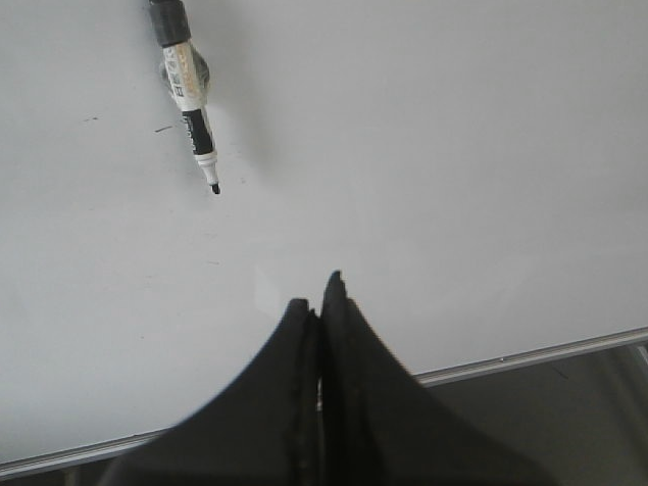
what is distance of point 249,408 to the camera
Roughly 72 millimetres
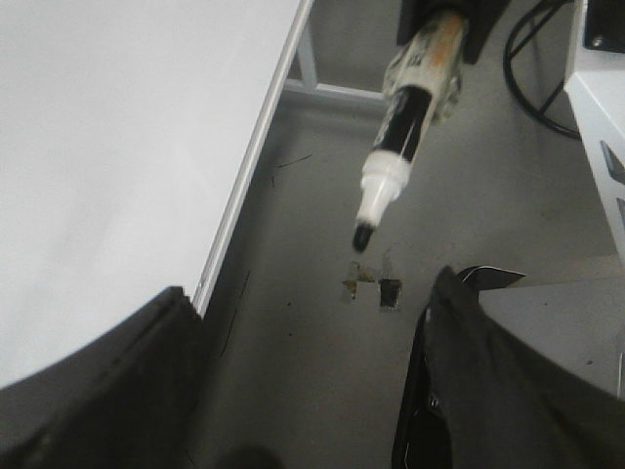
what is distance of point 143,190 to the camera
Roughly 394 millimetres
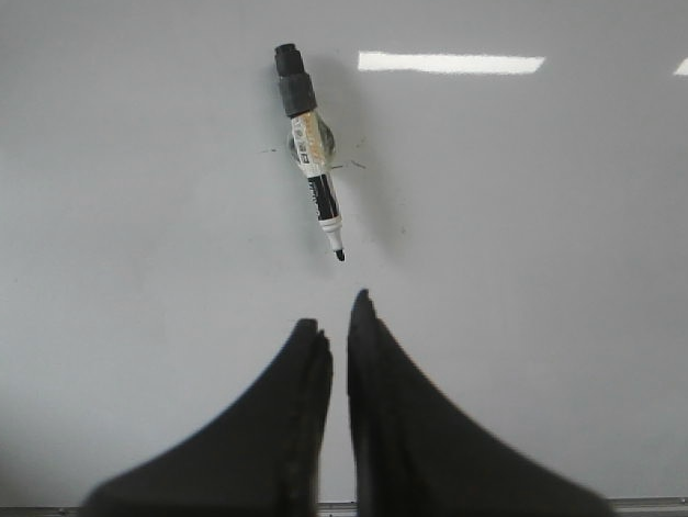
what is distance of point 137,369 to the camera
Roughly 391 millimetres
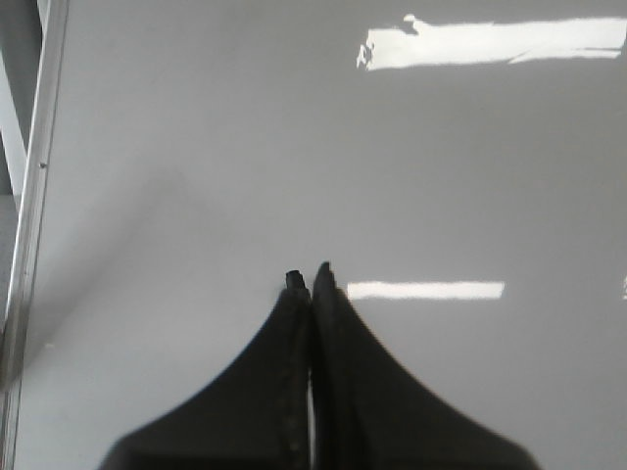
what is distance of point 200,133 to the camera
Roughly 480 millimetres
